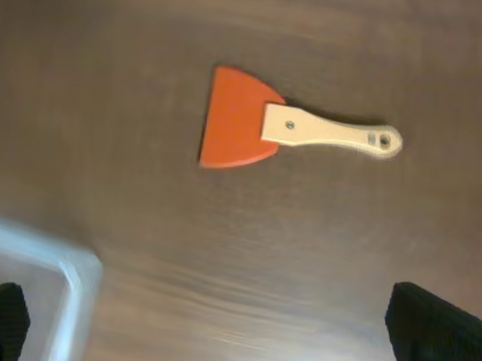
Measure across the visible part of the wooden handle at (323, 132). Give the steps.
Physical size ≈ 13.1 cm
Edges: (264, 121), (400, 148)
Apparent size = √((400 − 264)² + (148 − 121)²) = 139 px
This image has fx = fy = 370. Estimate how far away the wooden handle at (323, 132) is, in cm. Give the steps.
Distance = focal length × physical size ÷ apparent size = 370 × 13.1 ÷ 139 = 34.9 cm
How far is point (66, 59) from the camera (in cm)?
37.2
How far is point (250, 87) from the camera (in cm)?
35.7
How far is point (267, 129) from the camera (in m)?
0.347
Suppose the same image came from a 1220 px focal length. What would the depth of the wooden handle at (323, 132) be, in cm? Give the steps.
Distance = focal length × physical size ÷ apparent size = 1220 × 13.1 ÷ 139 = 115.0 cm
